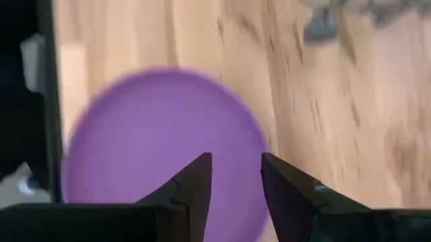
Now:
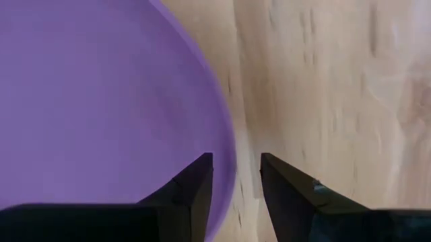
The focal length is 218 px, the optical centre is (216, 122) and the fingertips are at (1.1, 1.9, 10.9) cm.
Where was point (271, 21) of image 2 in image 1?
[293, 109]
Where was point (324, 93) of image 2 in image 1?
[331, 150]
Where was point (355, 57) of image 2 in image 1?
[347, 128]
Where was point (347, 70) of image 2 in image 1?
[343, 136]
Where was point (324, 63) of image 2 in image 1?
[328, 131]
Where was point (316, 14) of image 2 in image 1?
[319, 104]
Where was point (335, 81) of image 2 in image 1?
[337, 143]
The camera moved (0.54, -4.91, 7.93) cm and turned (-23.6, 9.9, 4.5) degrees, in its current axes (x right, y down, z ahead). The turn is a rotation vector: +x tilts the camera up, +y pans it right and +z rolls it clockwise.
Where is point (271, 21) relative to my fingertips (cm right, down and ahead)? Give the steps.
Match in image 1: (293, 109)
Lens distortion: small
Corrected for the turn = (293, 109) rotated by (23.6, -9.9, -4.5) degrees = (254, 8)
Parallax in x = 254 - 271 = -17 px
Pixels from centre = 254 - 216 = 38 px
Depth = (focal length * move right - pixels from centre * move ahead) / parallax = (218 * 0.54 - 38 * 7.93) / (-17) = (117.72 - 301.34) / (-17) = -183.62 / (-17) = 10.8 cm
Right of the camera = (x - centre x) * depth / focal length = (271 - 216) * 10.8 / 218 = 2.7 cm
Down from the camera = (y - centre y) * depth / focal length = (21 - 122) * 10.8 / 218 = -5.0 cm
From the fingertips = (right, down, depth) - fingertips = (2.7, -5.0, 10.8) - (1.1, 1.9, 10.9) = (1.6, -6.9, -0.1) cm
Between the fingers? no
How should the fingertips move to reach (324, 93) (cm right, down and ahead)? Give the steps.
Match in image 1: (331, 150)
Lens distortion: small
Corrected for the turn = (331, 150) rotated by (23.6, -9.9, -4.5) degrees = (288, 52)
Parallax in y = 52 - 93 = -41 px
Pixels from centre = 52 - 122 = -70 px
Depth = (focal length * move down - pixels from centre * move ahead) / parallax = (218 * (-4.91) - (-70) * 7.93) / (-41) = (-1070.38 - (-555.1)) / (-41) = -515.28 / (-41) = 12.6 cm
Right of the camera = (x - centre x) * depth / focal length = (324 - 216) * 12.6 / 218 = 6.2 cm
Down from the camera = (y - centre y) * depth / focal length = (93 - 122) * 12.6 / 218 = -1.7 cm
From the fingertips = (right, down, depth) - fingertips = (6.2, -1.7, 12.6) - (1.1, 1.9, 10.9) = (5.1, -3.6, 1.7) cm
Between the fingers? no
